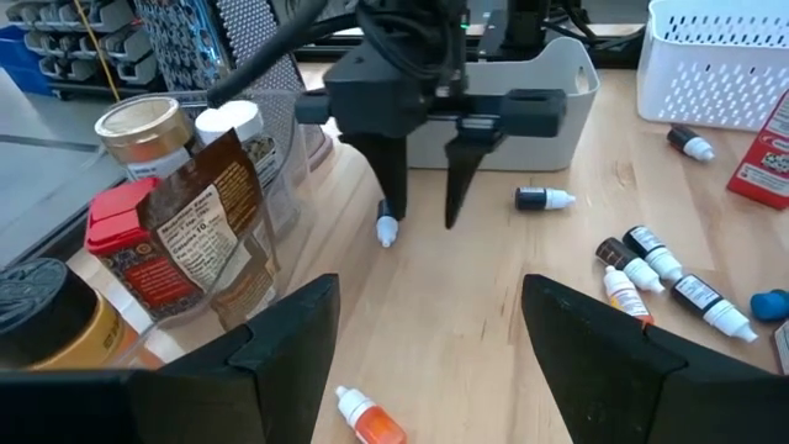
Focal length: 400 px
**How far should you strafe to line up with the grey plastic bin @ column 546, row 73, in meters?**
Just about 0.143 meters to the right.

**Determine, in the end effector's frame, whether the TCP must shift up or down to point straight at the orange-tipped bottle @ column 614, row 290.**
For pointing at the orange-tipped bottle @ column 614, row 290, the required vertical shift in the end effector's frame is down.

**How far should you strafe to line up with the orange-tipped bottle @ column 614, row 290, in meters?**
Just about 0.131 meters to the right.

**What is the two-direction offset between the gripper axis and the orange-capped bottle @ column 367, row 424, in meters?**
Shift 0.026 meters to the left and 0.115 meters down.

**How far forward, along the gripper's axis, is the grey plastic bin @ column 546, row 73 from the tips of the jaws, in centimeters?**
The grey plastic bin @ column 546, row 73 is 34.4 centimeters ahead.

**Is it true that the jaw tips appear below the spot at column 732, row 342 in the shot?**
No.

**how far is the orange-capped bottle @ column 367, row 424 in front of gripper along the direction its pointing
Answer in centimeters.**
Looks like 6.5 centimeters.

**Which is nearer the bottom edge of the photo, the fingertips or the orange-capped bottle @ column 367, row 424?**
The orange-capped bottle @ column 367, row 424 is nearer the bottom of the photo than the fingertips.

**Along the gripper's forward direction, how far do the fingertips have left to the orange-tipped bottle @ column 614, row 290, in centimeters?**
About 13.3 centimeters.

